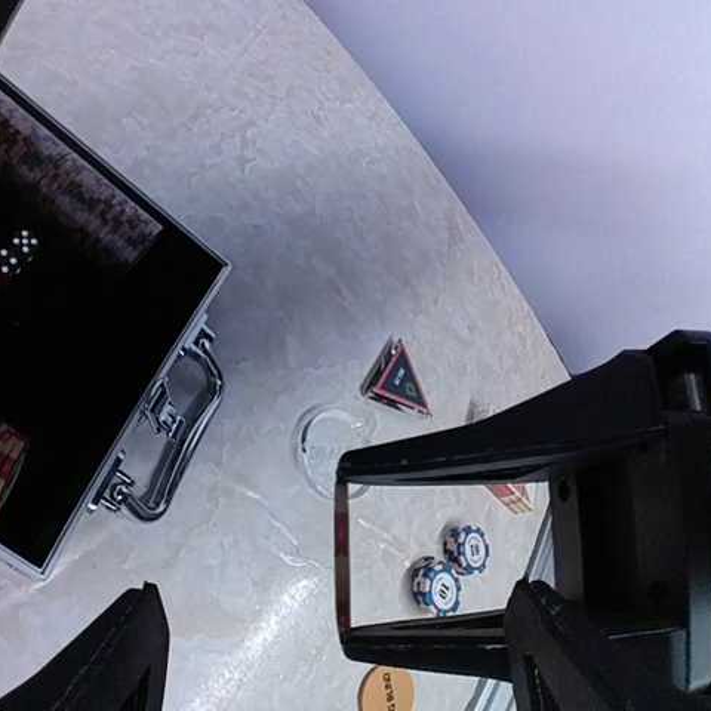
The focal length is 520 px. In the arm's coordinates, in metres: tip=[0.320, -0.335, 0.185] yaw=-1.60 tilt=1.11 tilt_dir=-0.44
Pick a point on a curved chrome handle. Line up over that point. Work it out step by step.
Curved chrome handle: at (147, 507)
Where the gripper would land: (101, 607)
Error right in the picture: about 0.016 m
Error up in the picture: about 0.053 m
Picture right, in the arm's axes = (cos(yaw), sin(yaw)) = (cos(-1.60), sin(-1.60)) = (-0.029, -1.000)
Picture up, in the arm's axes = (-sin(yaw), cos(yaw)) = (1.000, -0.029)
Move = error right * picture right + error up * picture up = 0.016 * (-0.029, -1.000) + 0.053 * (1.000, -0.029) = (0.053, -0.018) m
Target = tip + move = (0.320, -0.335) + (0.053, -0.018) = (0.373, -0.353) m
Length of the move = sqrt(0.053^2 + (-0.018)^2) = 0.056 m
Lined up before the move (within 0.02 m)? 0.056 >= 0.02, so no
